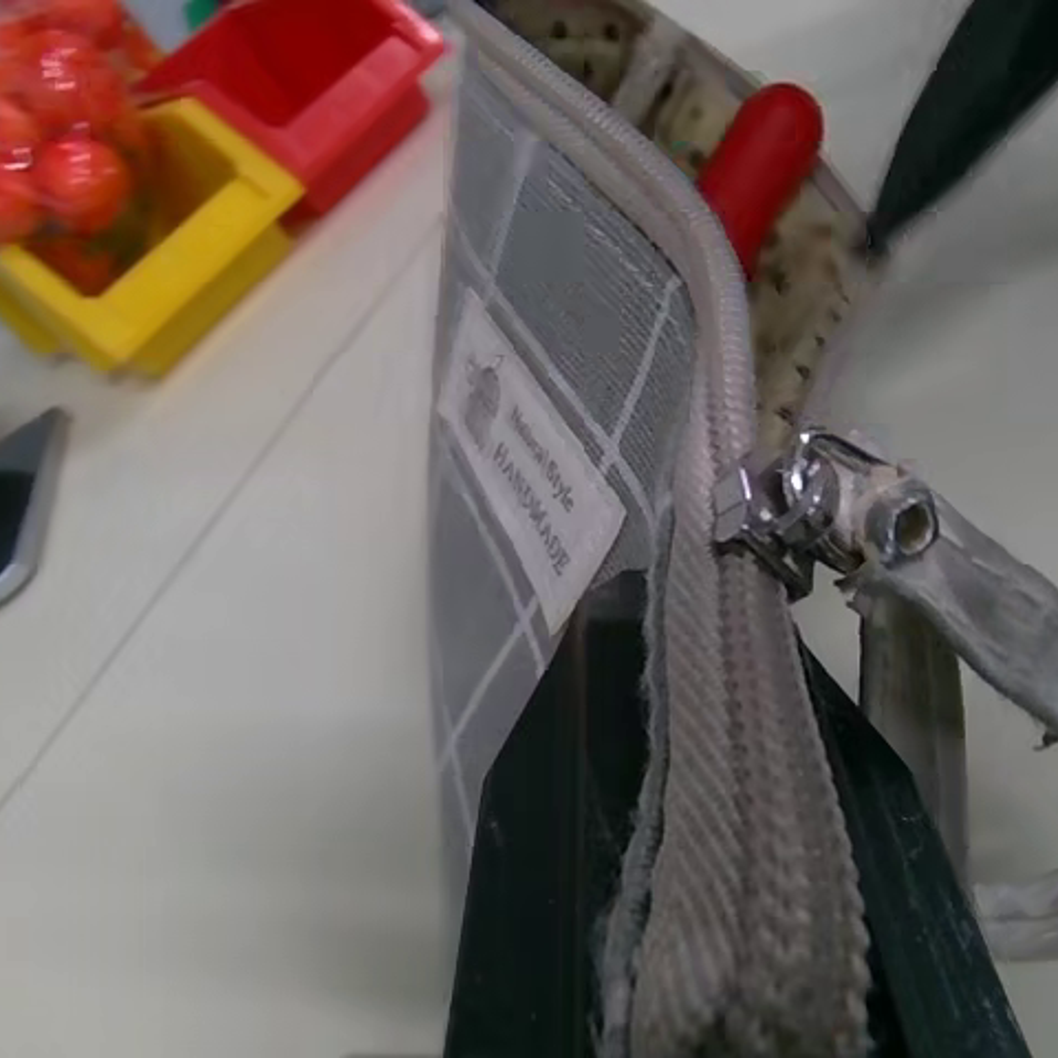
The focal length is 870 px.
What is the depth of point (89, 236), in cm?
38.4
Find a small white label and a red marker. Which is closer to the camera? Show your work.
Small white label: at (556, 508), depth ≈ 11.9 cm
Red marker: at (768, 153), depth ≈ 14.1 cm
Depths: 11.9 < 14.1
Closer: small white label
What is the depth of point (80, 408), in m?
0.421
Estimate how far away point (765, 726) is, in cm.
6.2
